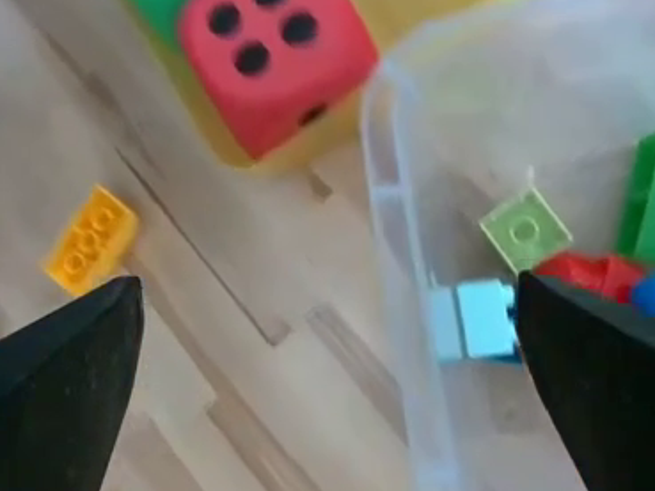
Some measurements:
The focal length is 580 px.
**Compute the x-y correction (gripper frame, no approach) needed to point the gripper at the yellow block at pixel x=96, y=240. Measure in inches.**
It's 5 inches left and 3 inches down in the gripper's frame.

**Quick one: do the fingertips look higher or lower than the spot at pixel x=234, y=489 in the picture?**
The fingertips are higher in the picture.

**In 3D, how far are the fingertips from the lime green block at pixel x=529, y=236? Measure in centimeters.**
20 centimeters, roughly.

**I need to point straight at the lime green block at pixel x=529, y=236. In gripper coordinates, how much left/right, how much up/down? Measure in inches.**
Move 4 inches right and 2 inches down.

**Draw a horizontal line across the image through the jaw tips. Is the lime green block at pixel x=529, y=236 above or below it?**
The lime green block at pixel x=529, y=236 appears above the jaw tips in the image.

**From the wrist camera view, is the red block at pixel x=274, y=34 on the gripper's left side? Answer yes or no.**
yes

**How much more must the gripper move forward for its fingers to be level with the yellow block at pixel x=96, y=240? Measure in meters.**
0.23 meters more.

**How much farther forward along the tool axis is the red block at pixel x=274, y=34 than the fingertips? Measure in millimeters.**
Approx. 179 millimeters.

